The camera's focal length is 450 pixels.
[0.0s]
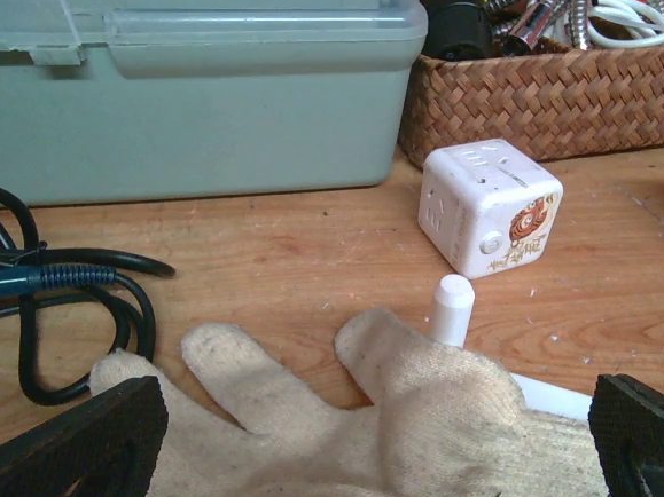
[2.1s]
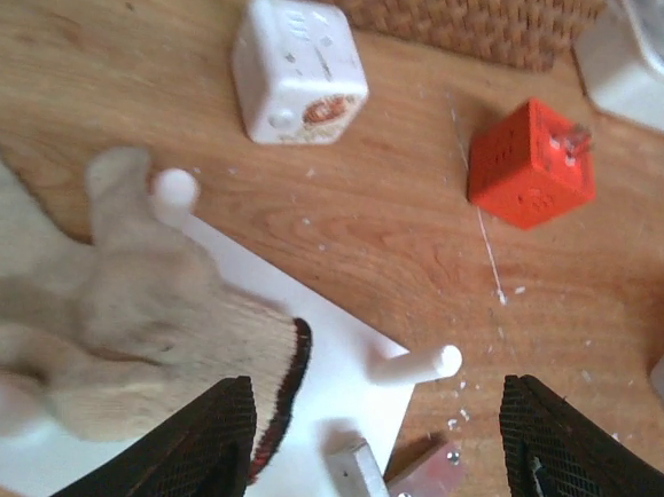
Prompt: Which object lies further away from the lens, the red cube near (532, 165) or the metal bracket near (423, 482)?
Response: red cube

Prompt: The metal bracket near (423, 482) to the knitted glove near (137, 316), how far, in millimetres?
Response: 155

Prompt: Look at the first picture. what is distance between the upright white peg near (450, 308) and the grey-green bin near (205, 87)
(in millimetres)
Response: 188

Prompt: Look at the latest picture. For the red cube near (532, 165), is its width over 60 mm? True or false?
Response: True.

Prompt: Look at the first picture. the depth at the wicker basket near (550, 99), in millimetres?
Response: 317

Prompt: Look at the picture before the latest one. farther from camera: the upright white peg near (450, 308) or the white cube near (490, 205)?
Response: white cube

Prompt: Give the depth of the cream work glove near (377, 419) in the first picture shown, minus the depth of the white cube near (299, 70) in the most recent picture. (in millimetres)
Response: -57

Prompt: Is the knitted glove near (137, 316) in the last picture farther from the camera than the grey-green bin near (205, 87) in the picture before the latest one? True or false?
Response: False.

